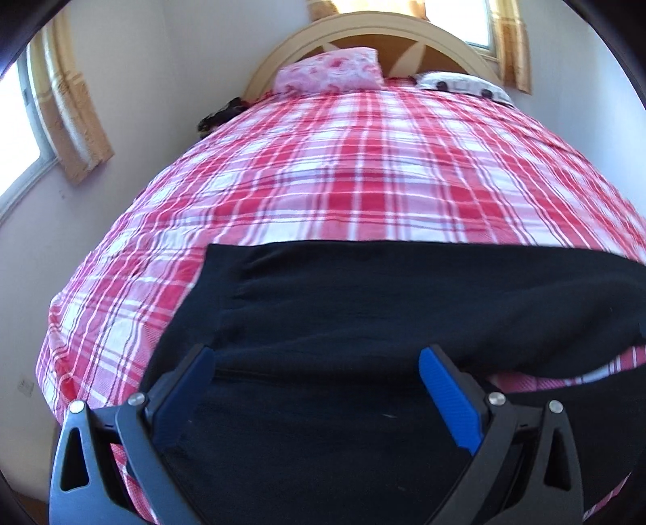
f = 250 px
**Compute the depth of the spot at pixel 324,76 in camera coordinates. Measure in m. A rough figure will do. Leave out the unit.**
0.88

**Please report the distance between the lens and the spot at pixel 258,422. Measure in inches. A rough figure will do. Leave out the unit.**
5

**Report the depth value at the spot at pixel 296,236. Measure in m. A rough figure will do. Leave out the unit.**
0.27

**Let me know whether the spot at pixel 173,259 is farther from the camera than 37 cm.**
No.

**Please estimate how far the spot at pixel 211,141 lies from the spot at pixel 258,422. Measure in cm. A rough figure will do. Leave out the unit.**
82

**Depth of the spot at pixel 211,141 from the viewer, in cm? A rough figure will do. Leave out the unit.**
67

